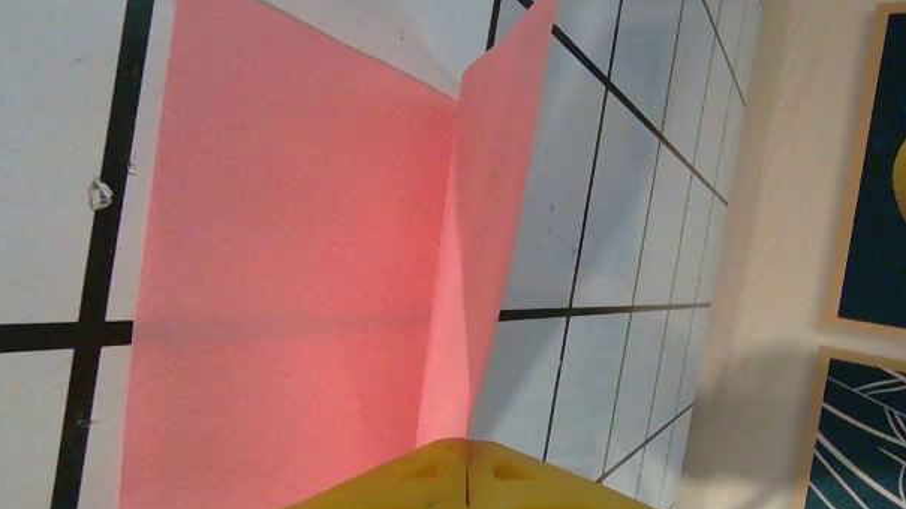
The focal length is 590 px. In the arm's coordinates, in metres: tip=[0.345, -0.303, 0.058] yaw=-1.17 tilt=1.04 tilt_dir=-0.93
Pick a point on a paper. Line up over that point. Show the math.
Paper: pixel (334, 205)
Spot straight below the gripper: (257, 394)
Offset right in the image ≈ 0.023 m
Offset up in the image ≈ 0.035 m
Image right, in the arm's axes = (cos(yaw), sin(yaw)) = (cos(-1.17), sin(-1.17)) = (0.390, -0.921)
Image up, in the arm's axes = (-sin(yaw), cos(yaw)) = (0.921, 0.390)
Move = offset right × image right + offset up × image up = 0.023 × (0.390, -0.921) + 0.035 × (0.921, 0.390) = (0.041, -0.008) m
Target = tip + move = (0.345, -0.303) + (0.041, -0.008) = (0.386, -0.311) m
Length of the move = √(0.041² + (-0.008)²) = 0.042 m
Lined up before the move (within 0.02 m)? 0.042 ≥ 0.02, so no
